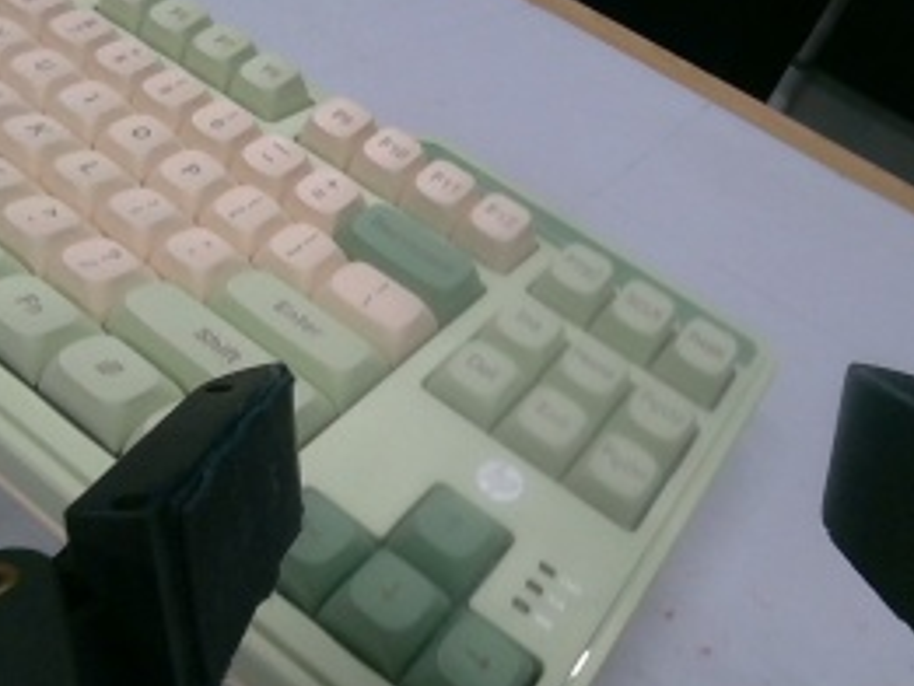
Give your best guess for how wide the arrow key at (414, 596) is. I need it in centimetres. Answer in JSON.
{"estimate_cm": 1.7}
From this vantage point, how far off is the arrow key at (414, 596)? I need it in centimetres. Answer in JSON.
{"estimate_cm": 13.5}
